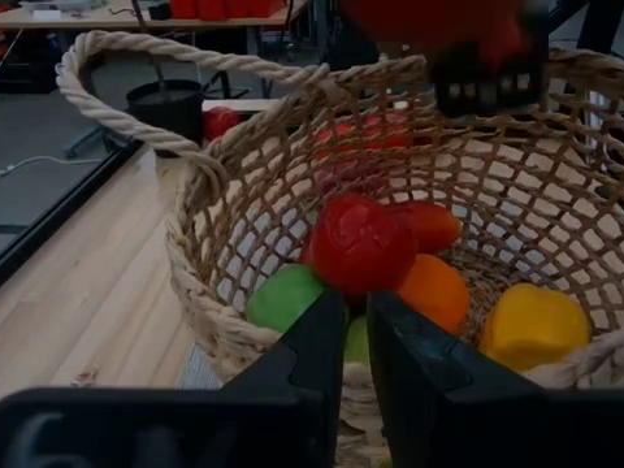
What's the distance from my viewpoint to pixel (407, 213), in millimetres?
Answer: 327
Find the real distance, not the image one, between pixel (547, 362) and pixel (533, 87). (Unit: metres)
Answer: 0.179
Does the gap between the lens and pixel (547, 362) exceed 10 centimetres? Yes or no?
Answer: yes
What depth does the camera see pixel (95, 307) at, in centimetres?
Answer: 42.9
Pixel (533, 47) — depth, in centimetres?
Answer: 20.8
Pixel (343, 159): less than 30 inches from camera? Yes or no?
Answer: yes
